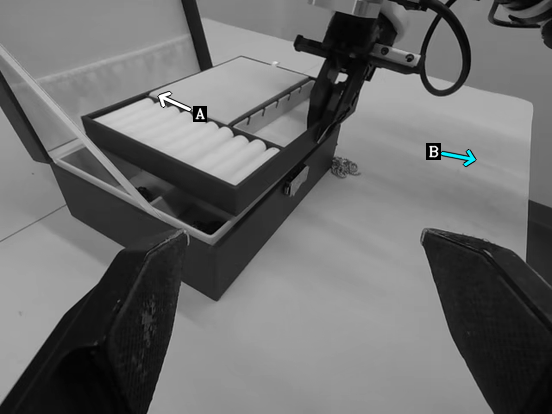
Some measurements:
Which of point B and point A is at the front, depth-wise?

Point A.

